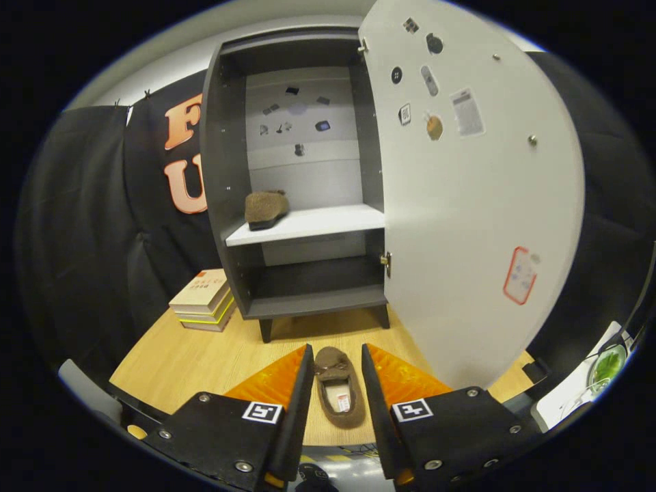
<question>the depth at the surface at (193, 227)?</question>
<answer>That's 32.5 in.</answer>
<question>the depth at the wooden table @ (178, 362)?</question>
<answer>That's 15.9 in.</answer>
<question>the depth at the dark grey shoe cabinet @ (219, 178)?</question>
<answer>That's 15.6 in.</answer>
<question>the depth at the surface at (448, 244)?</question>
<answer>That's 8.9 in.</answer>
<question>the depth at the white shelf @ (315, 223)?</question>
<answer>That's 17.8 in.</answer>
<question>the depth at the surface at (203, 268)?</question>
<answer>That's 35.1 in.</answer>
